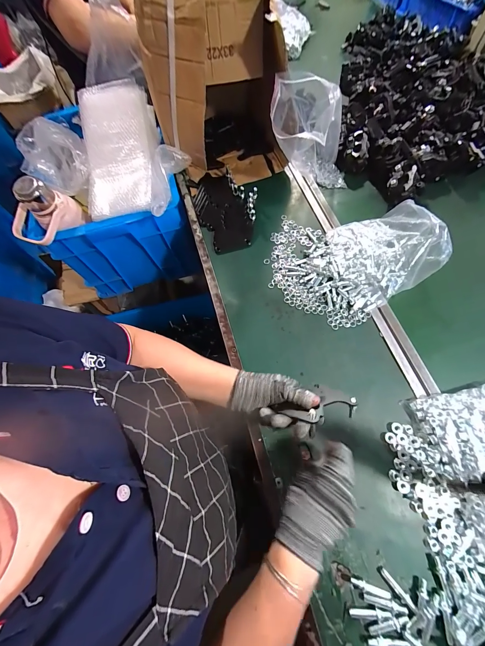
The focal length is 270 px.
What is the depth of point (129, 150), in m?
0.596
